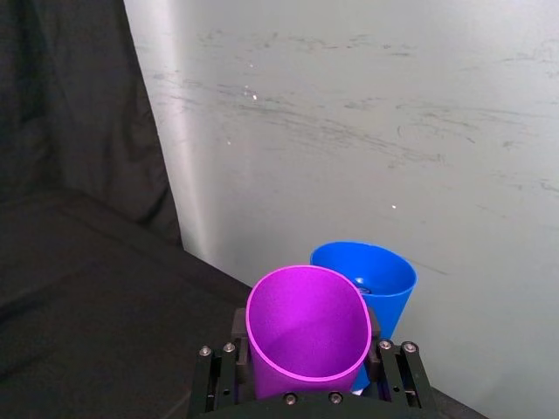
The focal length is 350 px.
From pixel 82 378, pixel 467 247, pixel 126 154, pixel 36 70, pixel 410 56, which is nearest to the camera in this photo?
pixel 82 378

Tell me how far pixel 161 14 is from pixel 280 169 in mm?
464

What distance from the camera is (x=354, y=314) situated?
0.507ft

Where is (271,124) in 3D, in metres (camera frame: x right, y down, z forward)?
(-0.015, -0.172, 0.688)

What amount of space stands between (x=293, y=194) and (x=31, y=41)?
56.9 cm

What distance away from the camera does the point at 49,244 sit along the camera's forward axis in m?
0.536

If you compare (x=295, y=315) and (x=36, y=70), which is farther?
(x=36, y=70)

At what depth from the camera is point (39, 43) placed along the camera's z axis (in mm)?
638

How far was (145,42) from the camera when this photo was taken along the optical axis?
2.809 feet

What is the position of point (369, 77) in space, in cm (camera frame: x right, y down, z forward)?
(13.8, -20.4, 52.5)

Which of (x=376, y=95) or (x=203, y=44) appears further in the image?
(x=203, y=44)

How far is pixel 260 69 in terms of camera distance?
2.150 ft

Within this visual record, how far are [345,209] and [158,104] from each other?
0.598 metres

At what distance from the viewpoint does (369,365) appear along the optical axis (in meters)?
0.140

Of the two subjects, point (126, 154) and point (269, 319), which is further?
point (126, 154)

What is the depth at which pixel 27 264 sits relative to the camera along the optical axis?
49.3cm

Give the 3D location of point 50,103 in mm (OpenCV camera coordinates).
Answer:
(-456, -213, 680)

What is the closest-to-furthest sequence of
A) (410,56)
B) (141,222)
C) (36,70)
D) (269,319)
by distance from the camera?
1. (269,319)
2. (410,56)
3. (36,70)
4. (141,222)

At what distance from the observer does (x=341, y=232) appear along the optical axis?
0.673m

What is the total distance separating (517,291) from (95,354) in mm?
560

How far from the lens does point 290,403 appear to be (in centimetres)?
10.5

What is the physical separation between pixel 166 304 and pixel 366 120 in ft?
1.327

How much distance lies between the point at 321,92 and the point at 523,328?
487mm
